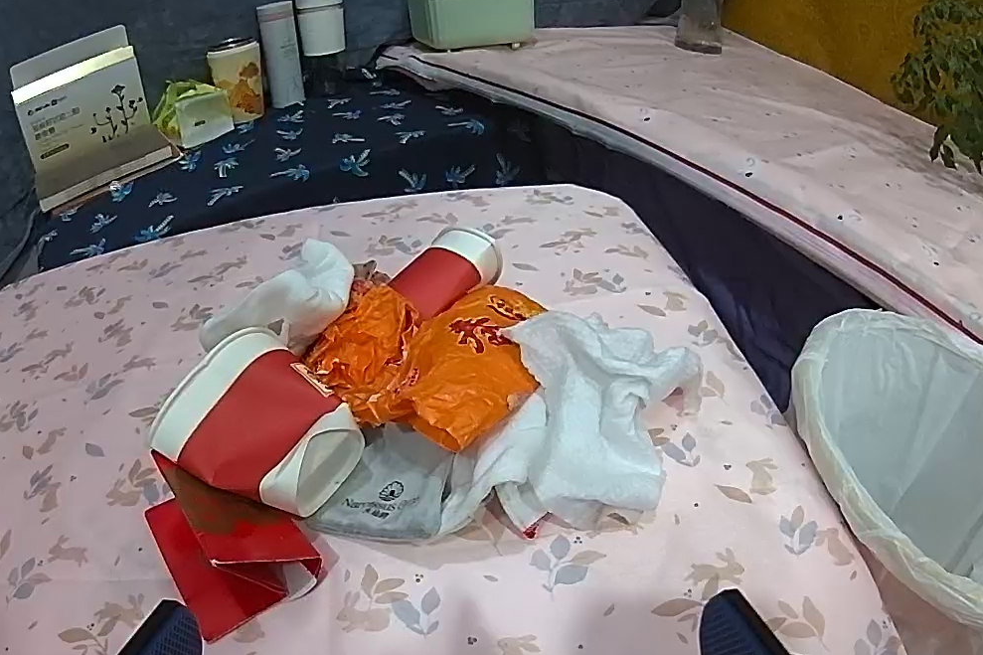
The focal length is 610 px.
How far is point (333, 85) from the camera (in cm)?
97.7
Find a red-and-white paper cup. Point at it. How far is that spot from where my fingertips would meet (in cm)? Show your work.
Where the fingertips would meet: at (444, 579), depth ~ 13.1 cm
Red-and-white paper cup: at (246, 422), depth ~ 27.7 cm
Forward = object depth - fingertip depth = 27.7 - 13.1 = 14.6 cm
Right of the fingertips ~ -9.3 cm
Down from the fingertips ~ -3.3 cm
Straight-line distance = sqrt(forward**2 + right**2 + down**2) = sqrt(14.6**2 + (-9.3)**2 + (-3.3)**2) = 17.6 cm
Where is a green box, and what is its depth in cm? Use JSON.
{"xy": [490, 14], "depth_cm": 83.2}
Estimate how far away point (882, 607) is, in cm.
23.4
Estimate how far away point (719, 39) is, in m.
0.944
